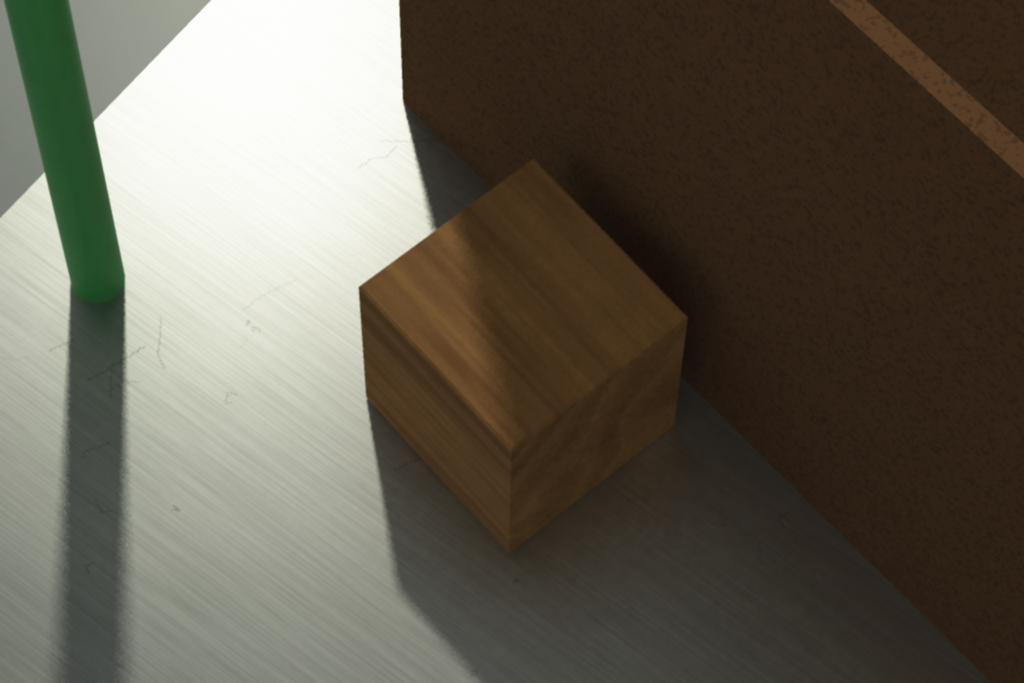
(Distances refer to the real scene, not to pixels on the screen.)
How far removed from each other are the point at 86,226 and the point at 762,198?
0.480 feet

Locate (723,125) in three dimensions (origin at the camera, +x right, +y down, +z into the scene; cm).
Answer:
(3.8, -3.8, 59.4)

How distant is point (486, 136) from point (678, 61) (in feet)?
0.347

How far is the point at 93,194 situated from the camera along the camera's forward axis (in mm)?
657

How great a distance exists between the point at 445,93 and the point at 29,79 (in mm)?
108

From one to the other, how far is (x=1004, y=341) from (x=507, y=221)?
0.410 ft

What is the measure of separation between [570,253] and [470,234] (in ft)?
0.065

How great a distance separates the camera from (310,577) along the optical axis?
669mm

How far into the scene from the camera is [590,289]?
2.106 feet

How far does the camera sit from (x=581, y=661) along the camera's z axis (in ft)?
2.171

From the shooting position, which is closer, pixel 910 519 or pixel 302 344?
pixel 910 519

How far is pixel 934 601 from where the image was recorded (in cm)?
65.7

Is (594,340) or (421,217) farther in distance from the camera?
(421,217)

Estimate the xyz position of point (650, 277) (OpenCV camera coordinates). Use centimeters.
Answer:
(2.8, -1.3, 66.8)

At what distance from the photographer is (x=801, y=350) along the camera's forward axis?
630mm

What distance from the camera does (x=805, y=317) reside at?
0.619 m

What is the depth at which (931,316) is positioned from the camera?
0.575 m

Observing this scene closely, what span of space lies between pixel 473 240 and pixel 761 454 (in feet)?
0.265

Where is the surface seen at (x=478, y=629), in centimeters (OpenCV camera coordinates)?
(-0.7, 5.8, 66.4)

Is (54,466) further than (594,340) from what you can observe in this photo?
Yes

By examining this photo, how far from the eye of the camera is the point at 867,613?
26.25 inches
